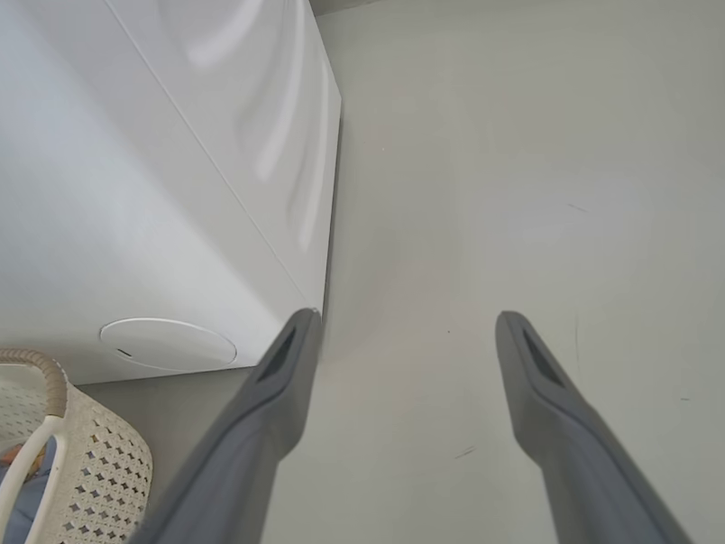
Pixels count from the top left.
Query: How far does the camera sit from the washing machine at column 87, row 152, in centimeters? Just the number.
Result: 21.0
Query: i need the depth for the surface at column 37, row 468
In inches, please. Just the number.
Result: 12.6
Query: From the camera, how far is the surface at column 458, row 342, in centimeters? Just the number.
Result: 38.7
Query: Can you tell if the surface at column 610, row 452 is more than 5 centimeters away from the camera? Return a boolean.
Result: true
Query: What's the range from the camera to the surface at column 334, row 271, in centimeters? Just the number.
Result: 47.4
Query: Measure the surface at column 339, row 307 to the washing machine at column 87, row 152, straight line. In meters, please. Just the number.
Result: 0.274
